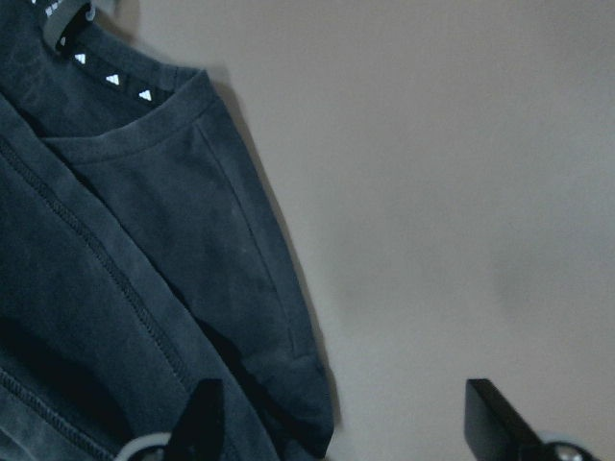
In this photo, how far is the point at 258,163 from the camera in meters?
0.237

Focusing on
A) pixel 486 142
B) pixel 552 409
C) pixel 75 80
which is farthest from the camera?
pixel 75 80

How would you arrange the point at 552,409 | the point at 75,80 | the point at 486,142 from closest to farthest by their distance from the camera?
the point at 552,409 → the point at 486,142 → the point at 75,80

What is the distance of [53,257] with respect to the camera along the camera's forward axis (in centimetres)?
23.6

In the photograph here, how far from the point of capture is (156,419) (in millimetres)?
216

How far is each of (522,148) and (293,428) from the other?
0.573 ft

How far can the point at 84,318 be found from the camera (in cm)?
23.1

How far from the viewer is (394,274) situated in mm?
216

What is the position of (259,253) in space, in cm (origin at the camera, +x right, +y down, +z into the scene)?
(-2.5, 1.2, 22.5)

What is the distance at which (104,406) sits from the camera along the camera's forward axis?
0.219 metres

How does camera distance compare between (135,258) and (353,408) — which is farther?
(135,258)

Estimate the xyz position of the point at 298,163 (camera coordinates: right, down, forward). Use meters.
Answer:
(-0.005, -0.034, 0.233)

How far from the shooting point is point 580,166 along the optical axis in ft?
0.690

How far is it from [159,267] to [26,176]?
8.9cm

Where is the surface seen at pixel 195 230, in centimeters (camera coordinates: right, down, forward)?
(-5.9, 0.1, 23.0)

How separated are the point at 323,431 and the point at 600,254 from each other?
0.495ft

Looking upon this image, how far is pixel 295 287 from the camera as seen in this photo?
219 millimetres

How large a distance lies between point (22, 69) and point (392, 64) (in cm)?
20.3

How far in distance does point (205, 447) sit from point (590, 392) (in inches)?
6.63

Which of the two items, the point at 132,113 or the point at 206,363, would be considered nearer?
the point at 206,363

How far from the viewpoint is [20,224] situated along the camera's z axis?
9.36 inches

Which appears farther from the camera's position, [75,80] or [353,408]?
[75,80]

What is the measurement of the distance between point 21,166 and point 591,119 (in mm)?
293
